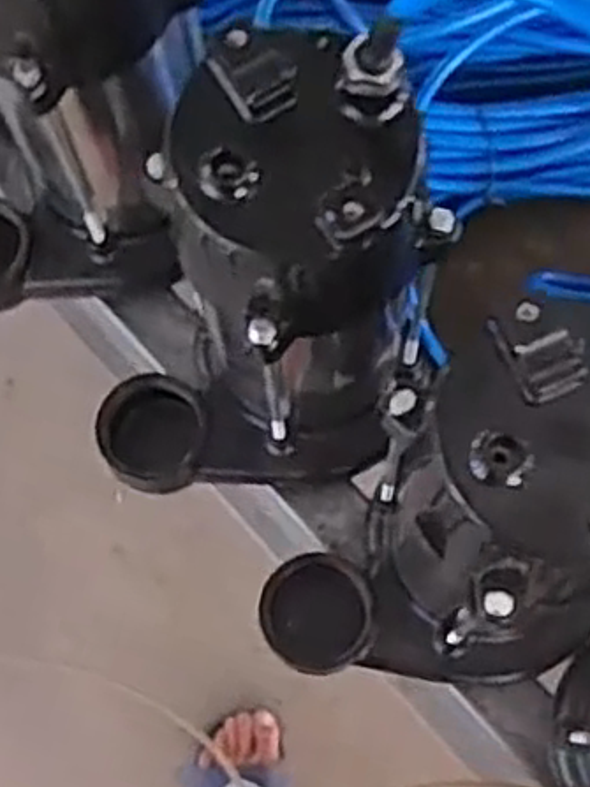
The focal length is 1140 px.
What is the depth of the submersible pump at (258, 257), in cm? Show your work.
Edge pixels: (381, 23), (270, 484)
Actual size ≈ 19.2 cm
Size in pixels = √((381 − 270)² + (484 − 23)²) = 474 px
Distance from the camera = focal length × actual size ÷ size in pixels = 1140 × 19.2 ÷ 474 = 46.2 cm
